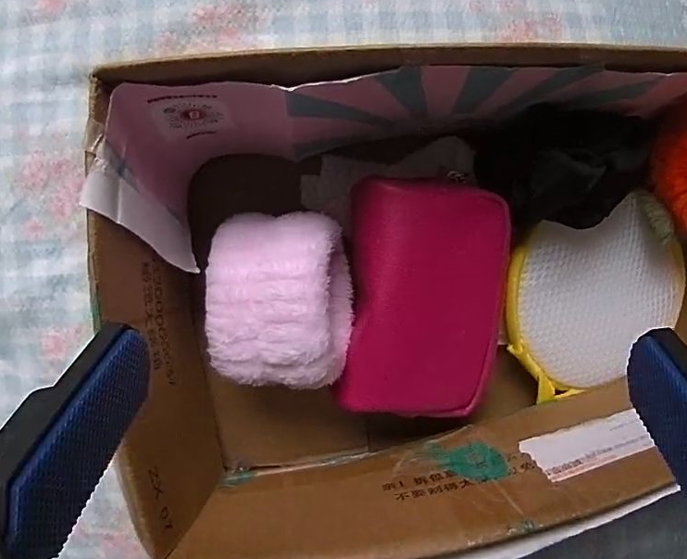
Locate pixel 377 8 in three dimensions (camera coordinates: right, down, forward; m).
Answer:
(0.016, -0.137, 0.267)

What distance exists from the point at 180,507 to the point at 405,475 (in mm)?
91

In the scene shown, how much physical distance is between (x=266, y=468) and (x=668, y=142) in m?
0.245

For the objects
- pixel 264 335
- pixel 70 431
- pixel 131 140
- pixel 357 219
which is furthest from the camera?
pixel 357 219

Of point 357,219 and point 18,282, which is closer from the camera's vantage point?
point 357,219

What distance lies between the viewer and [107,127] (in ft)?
0.556

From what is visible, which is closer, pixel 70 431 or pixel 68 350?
pixel 70 431

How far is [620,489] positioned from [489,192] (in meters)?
0.135

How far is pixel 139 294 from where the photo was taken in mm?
197

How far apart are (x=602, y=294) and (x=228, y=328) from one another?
0.175 metres

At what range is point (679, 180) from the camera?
228mm

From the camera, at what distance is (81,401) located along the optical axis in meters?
0.094

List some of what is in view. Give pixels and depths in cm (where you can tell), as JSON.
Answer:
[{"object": "pink fluffy band", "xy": [276, 306]}, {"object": "cardboard box", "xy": [447, 505], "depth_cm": 20.2}, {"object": "magenta pouch", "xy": [424, 297], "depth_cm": 22.7}]

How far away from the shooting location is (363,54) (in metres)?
0.174

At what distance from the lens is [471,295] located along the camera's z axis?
0.232m

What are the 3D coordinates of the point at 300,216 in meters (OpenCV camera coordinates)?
(-0.017, -0.025, 0.226)

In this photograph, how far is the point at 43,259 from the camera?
26.2 cm

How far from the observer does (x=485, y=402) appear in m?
0.273
